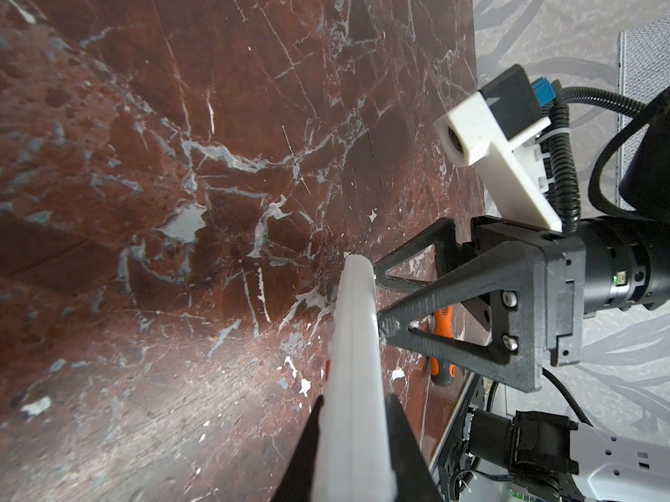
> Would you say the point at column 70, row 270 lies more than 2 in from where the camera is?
yes
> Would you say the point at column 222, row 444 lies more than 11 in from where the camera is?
no
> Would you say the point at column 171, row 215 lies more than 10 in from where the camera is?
no
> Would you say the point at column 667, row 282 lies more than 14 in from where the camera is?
no
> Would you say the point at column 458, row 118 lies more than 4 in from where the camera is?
yes
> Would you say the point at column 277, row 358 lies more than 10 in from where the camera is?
no
